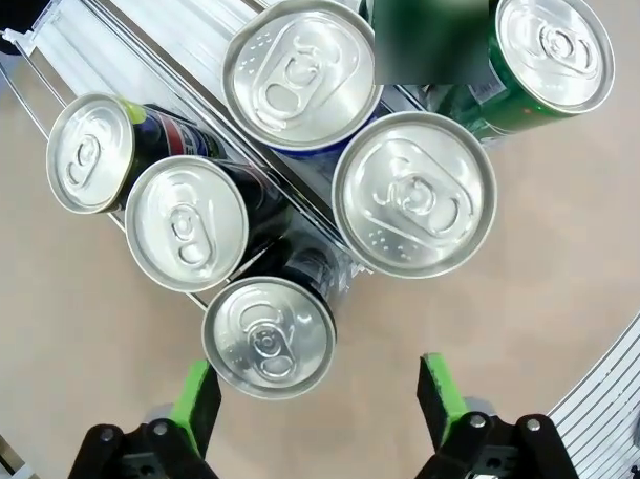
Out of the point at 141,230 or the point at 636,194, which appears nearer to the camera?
the point at 141,230

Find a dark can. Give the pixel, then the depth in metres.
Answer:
(268, 336), 0.140 metres

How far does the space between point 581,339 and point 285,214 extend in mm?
264

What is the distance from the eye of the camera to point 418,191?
0.11m

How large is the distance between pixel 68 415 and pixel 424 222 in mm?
403

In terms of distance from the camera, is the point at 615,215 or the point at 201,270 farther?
the point at 615,215

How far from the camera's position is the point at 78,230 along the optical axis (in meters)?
0.27

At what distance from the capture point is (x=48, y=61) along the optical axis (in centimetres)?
25.0

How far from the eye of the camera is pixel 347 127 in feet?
0.37

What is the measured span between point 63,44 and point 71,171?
214 mm

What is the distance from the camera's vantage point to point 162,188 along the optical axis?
0.14 metres

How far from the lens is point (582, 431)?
0.27 meters

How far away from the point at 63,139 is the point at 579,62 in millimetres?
211

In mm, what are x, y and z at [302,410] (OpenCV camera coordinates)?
(-14, 137, 282)

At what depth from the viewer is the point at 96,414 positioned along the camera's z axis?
30.1cm

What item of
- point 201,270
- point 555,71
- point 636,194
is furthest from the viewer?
point 636,194

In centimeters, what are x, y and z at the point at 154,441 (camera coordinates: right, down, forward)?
(-4.5, 5.5, 8.6)

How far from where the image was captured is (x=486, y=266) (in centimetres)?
25.5
